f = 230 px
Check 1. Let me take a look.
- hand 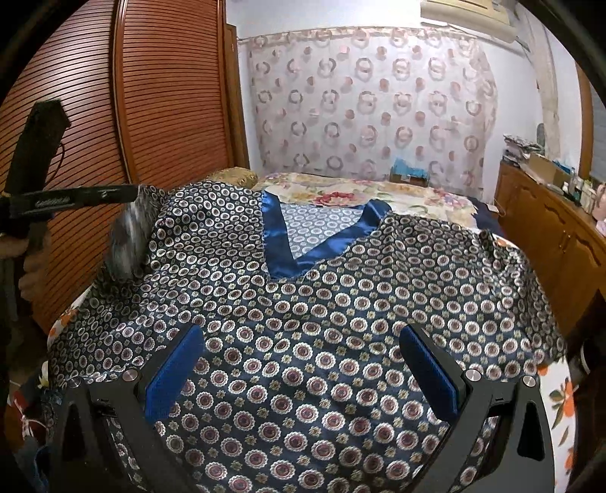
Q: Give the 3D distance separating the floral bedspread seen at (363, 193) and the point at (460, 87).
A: roughly 54.9 inches
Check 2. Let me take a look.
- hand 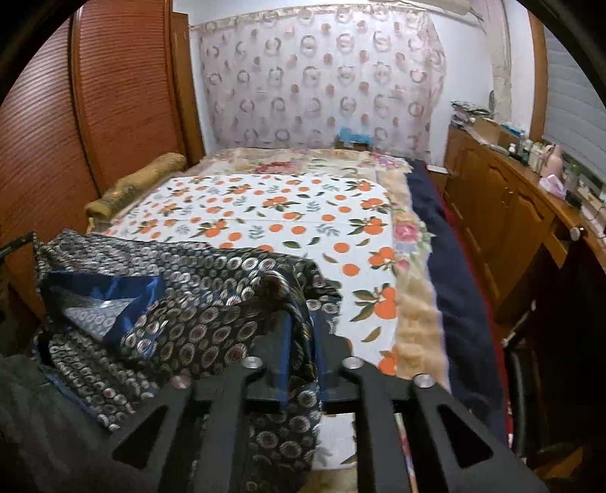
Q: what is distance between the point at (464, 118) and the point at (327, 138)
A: The distance is about 49.1 inches.
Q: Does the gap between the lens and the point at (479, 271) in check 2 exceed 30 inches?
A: Yes.
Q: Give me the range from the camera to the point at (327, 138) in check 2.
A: It's about 76.9 inches away.
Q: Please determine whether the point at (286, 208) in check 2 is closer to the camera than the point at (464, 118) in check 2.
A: Yes.
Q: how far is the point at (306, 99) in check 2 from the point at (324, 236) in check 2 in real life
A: About 77.0 inches apart.
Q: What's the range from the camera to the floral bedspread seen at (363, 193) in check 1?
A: About 45.6 inches from the camera.
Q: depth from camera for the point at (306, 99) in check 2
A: Close to 68.9 inches.
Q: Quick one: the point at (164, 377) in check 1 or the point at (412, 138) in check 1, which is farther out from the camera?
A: It's the point at (412, 138) in check 1.
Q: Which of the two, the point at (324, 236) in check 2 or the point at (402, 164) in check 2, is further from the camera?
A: Looks like the point at (402, 164) in check 2.
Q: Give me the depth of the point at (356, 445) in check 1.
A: Maybe 5.2 inches.
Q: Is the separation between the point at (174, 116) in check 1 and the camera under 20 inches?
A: No.
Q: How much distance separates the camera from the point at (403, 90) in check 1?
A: Maybe 55.7 inches.
